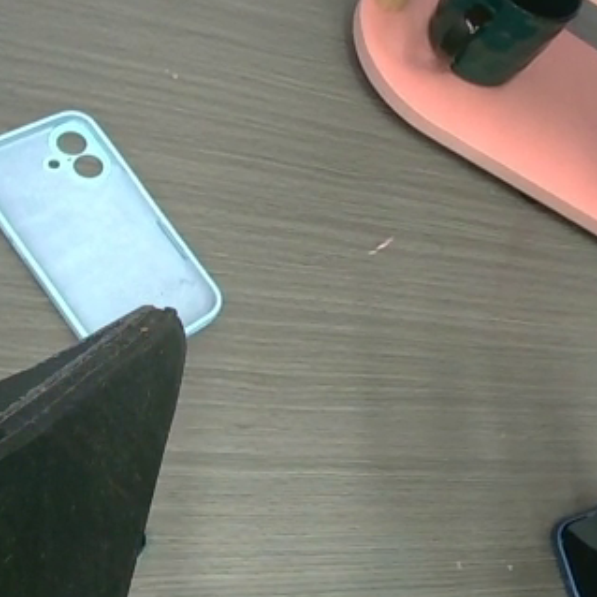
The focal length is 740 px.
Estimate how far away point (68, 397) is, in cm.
9.9
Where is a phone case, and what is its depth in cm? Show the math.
Position in the image: (53, 180)
Edge pixels: (34, 276), (147, 193)
Span in the image = √((147 − 34)² + (276 − 193)²) = 140 px
Real span ≈ 7.8 cm
Distance from the camera = focal length × real span ÷ span in the image = 740 × 7.8 ÷ 140 = 41.2 cm
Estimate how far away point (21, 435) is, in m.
0.087
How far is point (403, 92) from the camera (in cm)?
52.2
